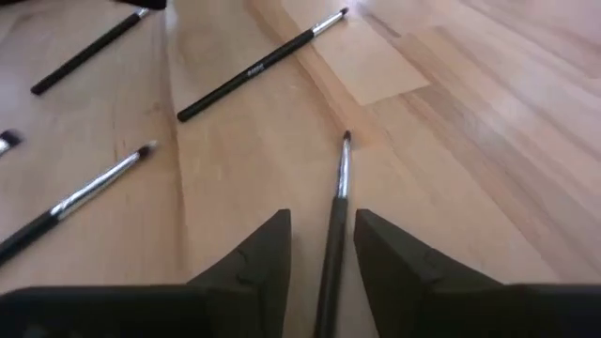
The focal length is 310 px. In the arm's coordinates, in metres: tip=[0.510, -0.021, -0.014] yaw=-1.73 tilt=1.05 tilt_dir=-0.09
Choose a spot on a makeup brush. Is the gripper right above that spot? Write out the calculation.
Makeup brush: pixel (335, 230)
Going straight down, the gripper lands at: (327, 221)
Error right in the image ≈ 0.002 m
Error up in the image ≈ -0.007 m
Image right, in the arm's axes = (cos(yaw), sin(yaw)) = (cos(-1.73), sin(-1.73)) = (-0.159, -0.987)
Image up, in the arm's axes = (-sin(yaw), cos(yaw)) = (0.987, -0.159)
Move = error right × image right + error up × image up = 0.002 × (-0.159, -0.987) + (-0.007) × (0.987, -0.159) = (-0.007, -0.001) m
Goal = tip + move = (0.510, -0.021) + (-0.007, -0.001) = (0.503, -0.022) m
Distance to move = √((-0.007)² + (-0.001)²) = 0.007 m
Lined up (within 0.02 m)? 0.007 < 0.02, so yes
